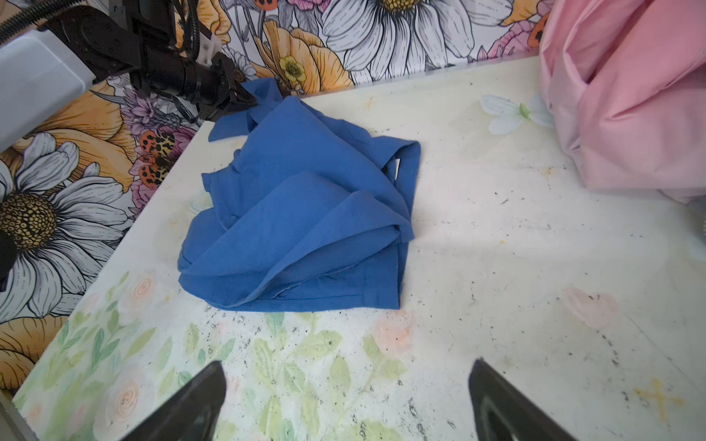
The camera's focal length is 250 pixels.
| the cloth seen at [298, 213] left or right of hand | Left. |
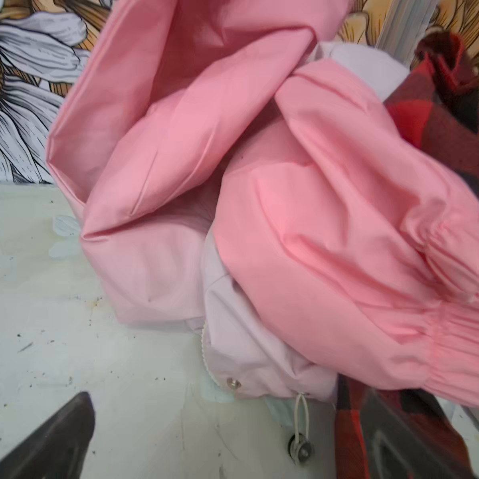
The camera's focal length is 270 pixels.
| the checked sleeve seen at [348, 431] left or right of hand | Right. |
